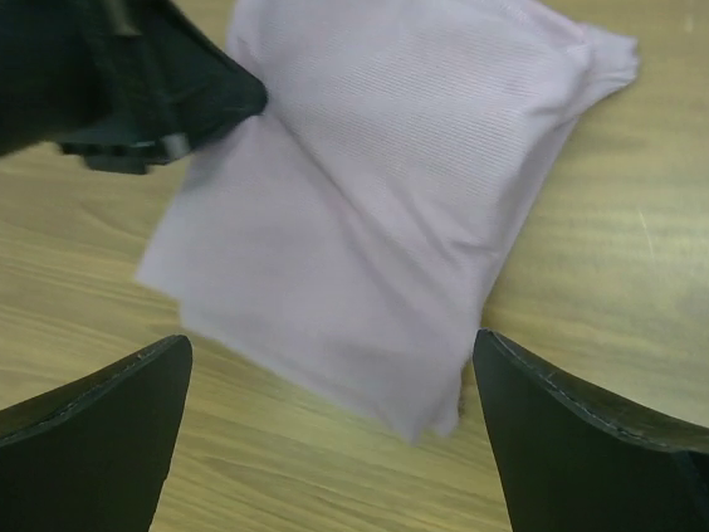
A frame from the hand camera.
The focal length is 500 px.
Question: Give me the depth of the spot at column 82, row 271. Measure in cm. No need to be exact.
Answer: roughly 32 centimeters

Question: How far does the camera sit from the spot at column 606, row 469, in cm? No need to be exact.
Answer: roughly 7 centimeters

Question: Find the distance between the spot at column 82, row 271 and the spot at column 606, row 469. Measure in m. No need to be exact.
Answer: roughly 0.33 meters

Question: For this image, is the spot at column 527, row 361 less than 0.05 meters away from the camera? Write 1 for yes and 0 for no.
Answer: 0

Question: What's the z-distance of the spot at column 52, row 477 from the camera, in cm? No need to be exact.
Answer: roughly 8 centimeters

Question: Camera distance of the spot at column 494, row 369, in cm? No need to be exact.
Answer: roughly 13 centimeters

